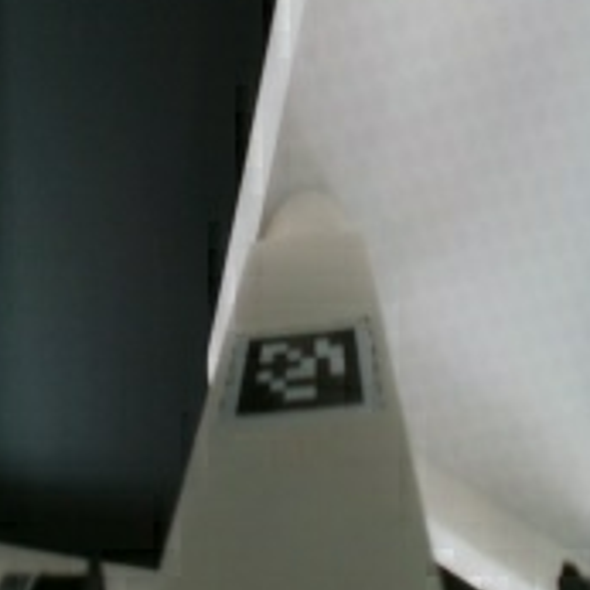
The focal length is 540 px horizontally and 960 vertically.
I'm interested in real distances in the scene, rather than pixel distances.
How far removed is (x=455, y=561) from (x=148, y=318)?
0.368 feet

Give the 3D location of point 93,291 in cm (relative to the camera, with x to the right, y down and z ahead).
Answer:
(-6.7, -0.1, 18.0)

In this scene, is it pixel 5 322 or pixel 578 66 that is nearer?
pixel 578 66

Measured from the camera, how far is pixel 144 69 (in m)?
0.166

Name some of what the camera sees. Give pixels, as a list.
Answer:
- tagged leg (301, 462)

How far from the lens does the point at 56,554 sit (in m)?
0.198

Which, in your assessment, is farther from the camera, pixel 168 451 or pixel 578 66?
pixel 168 451

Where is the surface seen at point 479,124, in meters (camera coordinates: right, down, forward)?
(0.056, -0.029, 0.166)

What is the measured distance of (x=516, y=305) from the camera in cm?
17.6

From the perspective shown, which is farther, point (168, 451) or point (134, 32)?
point (168, 451)

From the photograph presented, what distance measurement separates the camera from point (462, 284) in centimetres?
17.5

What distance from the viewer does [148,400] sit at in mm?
186

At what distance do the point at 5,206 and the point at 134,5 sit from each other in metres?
0.057

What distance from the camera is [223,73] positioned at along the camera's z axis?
0.545ft

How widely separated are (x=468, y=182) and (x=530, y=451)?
2.32 inches

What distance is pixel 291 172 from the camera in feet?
0.557

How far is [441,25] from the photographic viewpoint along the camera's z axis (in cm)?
16.1

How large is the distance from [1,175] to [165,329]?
5.8 centimetres
